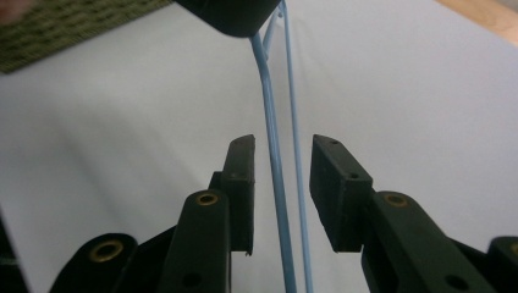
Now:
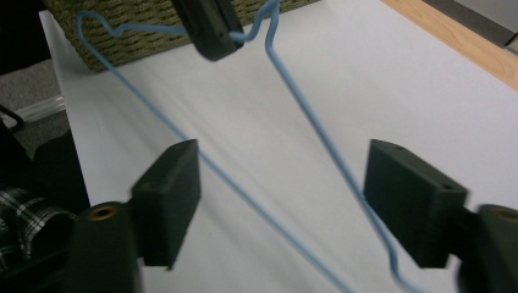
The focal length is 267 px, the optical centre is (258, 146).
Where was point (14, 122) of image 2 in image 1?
out of view
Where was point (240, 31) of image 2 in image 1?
moved
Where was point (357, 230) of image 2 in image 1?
hidden
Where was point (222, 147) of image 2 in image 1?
[181, 149]
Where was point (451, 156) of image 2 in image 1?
[447, 124]
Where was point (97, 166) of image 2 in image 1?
[19, 198]
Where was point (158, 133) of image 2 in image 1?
[97, 143]
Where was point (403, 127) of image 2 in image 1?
[391, 96]
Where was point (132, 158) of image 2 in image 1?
[67, 179]
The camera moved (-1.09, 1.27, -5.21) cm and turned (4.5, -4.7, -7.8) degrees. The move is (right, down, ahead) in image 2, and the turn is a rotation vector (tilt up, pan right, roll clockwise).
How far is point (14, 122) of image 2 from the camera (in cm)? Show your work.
Match in image 1: out of view, so can't triangulate
Depth: about 106.1 cm
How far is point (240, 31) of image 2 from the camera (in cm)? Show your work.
Match in image 1: it moved, so can't triangulate
Depth: about 15.4 cm
